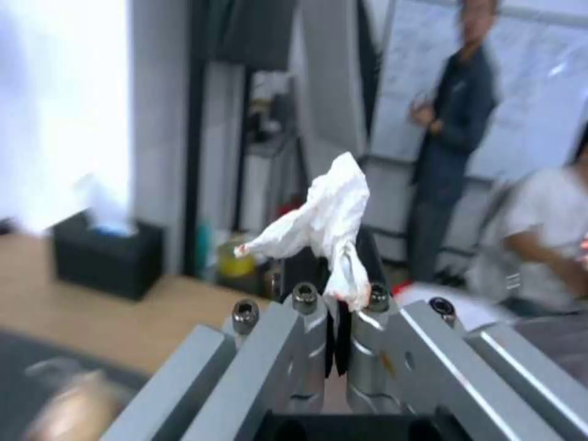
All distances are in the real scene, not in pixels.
As the crow flies, point 22,259 to point 36,204 is 13.0 centimeters.
Checking point 268,190 against point 22,259, the farther from the camera turns out to be point 268,190.
Between point 384,213 and point 20,189, the distance is 293.2 centimeters.
Taking depth into account, point 268,190 and point 192,75 are 117.2 centimeters apart.
Relative to the camera, point 384,213 sits at a depth of 317.8 centimeters.
The z-distance from the camera to point 36,204 is 77.7 centimeters.
